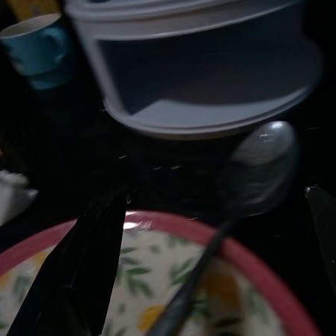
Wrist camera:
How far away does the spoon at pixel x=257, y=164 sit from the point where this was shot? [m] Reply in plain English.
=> Around 0.222 m.
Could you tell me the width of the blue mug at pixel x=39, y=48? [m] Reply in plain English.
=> 0.080 m wide.
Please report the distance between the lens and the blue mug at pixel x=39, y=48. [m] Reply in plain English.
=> Around 0.376 m.
